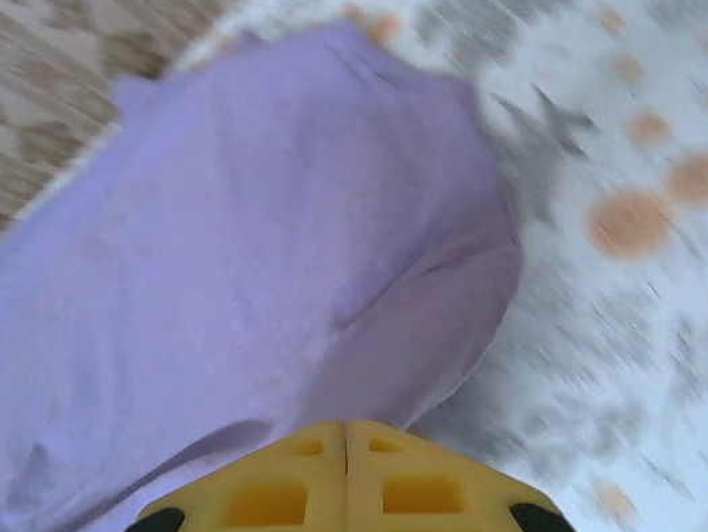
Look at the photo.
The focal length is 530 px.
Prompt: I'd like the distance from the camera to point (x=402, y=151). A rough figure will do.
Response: 34 centimetres

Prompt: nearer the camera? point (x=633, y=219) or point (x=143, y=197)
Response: point (x=633, y=219)

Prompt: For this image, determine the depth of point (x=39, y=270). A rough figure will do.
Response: 51 centimetres

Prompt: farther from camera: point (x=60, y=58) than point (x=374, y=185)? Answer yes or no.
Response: yes

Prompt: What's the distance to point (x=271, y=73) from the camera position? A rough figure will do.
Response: 41 centimetres

